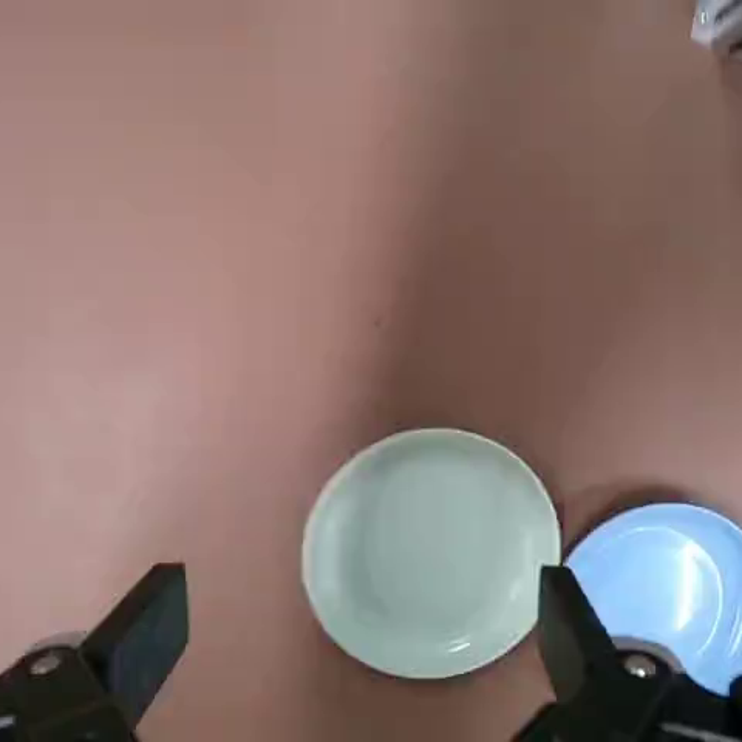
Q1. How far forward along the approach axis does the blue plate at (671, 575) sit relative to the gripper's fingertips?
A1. Along the tool axis, the blue plate at (671, 575) sits beyond the tool tip by 13.2 in.

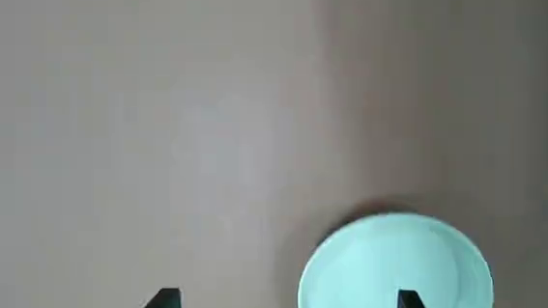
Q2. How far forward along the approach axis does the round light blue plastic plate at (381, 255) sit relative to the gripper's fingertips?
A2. Along the tool axis, the round light blue plastic plate at (381, 255) sits beyond the tool tip by 8.7 in.

